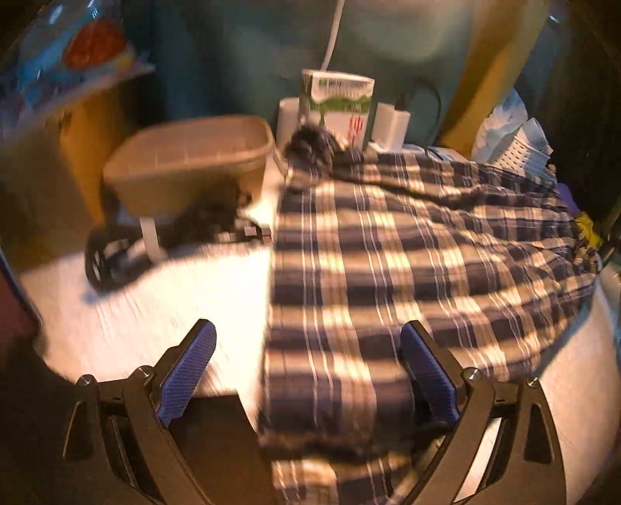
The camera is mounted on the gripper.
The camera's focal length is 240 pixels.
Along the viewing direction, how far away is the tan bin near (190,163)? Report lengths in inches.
5.8

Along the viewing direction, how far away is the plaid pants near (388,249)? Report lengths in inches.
6.4

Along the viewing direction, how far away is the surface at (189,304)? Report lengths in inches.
5.0

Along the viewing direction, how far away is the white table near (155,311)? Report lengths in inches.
4.8

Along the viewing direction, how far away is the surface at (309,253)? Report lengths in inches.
6.2

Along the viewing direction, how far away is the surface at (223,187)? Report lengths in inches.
6.7

